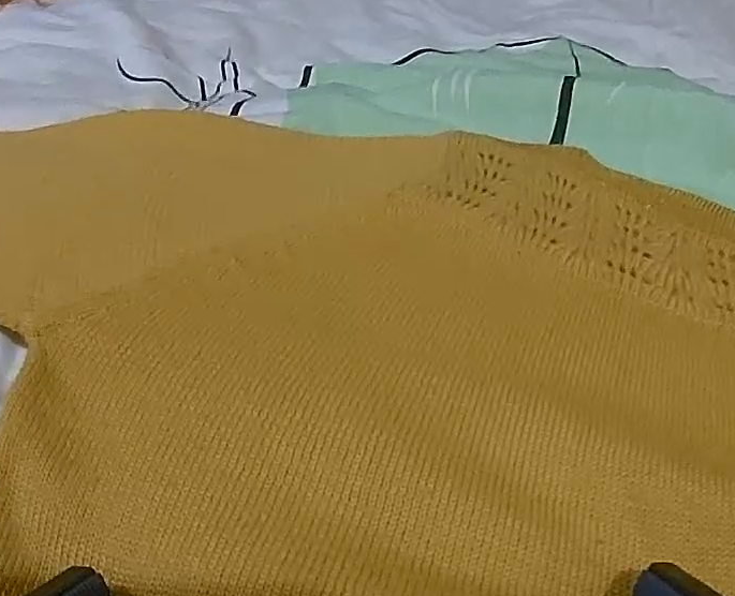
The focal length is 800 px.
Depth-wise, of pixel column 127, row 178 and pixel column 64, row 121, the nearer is pixel column 127, row 178.
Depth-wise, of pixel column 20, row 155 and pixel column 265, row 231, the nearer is pixel column 265, row 231.
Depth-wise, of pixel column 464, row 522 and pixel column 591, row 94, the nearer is pixel column 464, row 522.
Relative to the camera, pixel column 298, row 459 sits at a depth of 15 cm.
